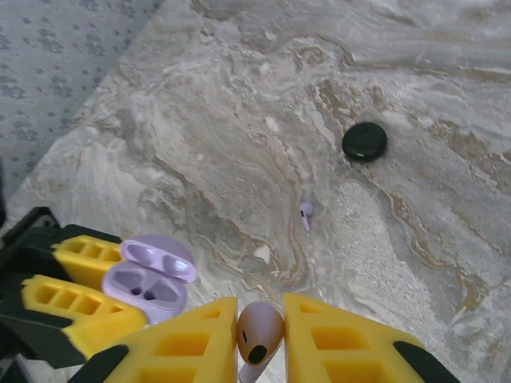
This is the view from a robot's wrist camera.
I want to know how far the lavender earbud located at (306,207) is from the camera. Answer in meters.

0.347 m

Is the lavender charging case or is the small black round puck the farther one from the camera?

the small black round puck

Measure the width of the small black round puck from the image. Answer in meters.

0.047 m

From this photo, how wide is the lavender charging case in meters?

0.044 m

